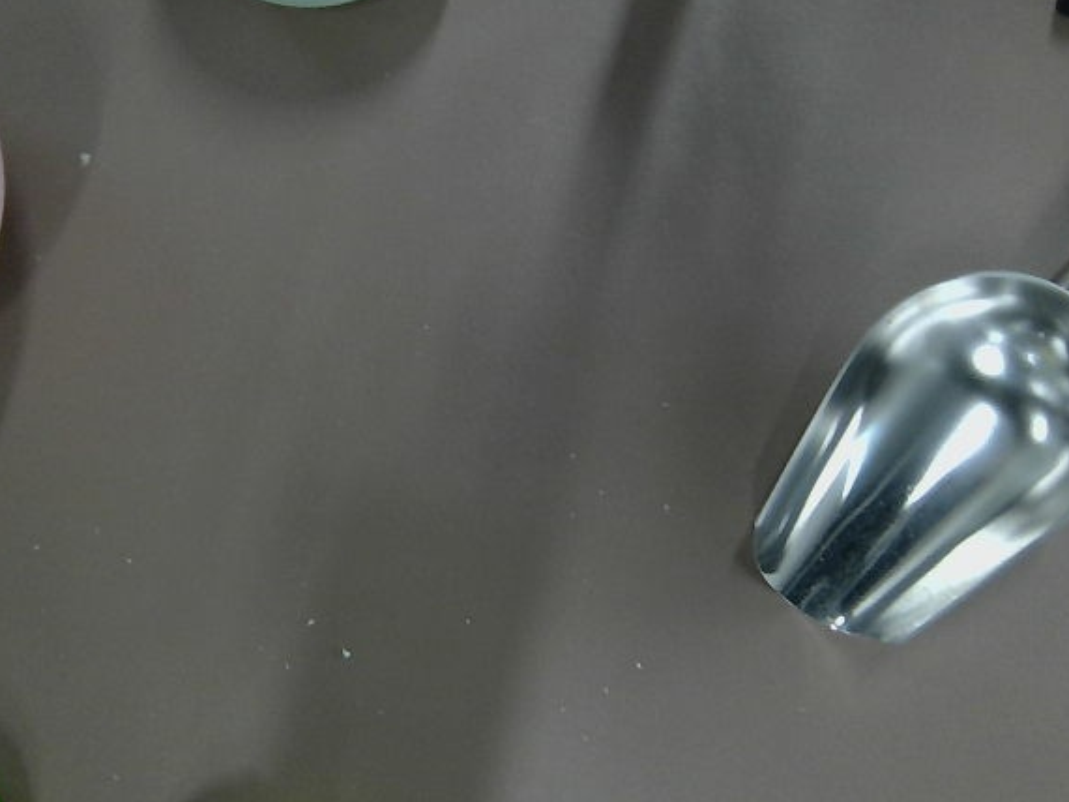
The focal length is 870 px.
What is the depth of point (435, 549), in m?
0.36
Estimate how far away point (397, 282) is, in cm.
37.1
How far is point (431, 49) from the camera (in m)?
0.38
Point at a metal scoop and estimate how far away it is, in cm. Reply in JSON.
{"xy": [942, 456], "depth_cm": 32.2}
